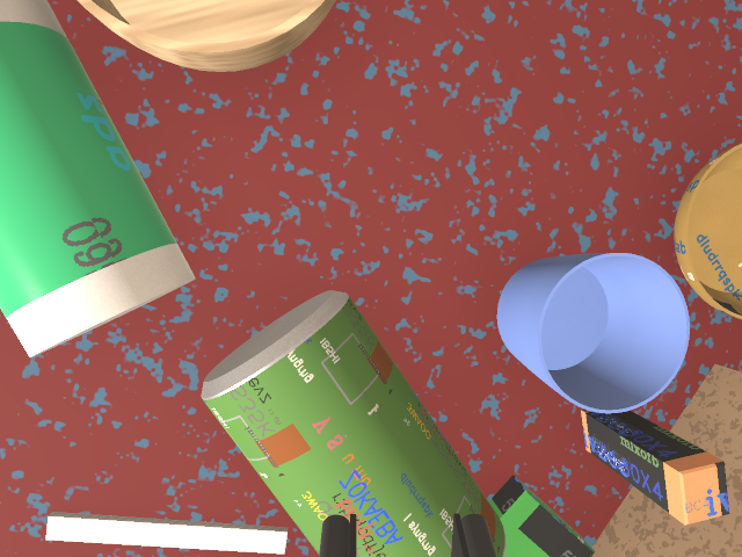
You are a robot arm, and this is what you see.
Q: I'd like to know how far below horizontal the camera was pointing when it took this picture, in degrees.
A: about 81 degrees
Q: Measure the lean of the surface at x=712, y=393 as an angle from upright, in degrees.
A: about 0 degrees
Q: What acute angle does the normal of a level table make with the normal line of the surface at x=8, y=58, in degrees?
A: about 38 degrees
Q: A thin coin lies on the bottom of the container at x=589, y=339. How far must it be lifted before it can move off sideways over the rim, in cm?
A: about 4.6 centimetres
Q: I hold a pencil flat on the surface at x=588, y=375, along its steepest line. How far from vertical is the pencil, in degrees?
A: about 5 degrees
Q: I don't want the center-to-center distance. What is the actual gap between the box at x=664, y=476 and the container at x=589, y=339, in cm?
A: about 1.9 centimetres
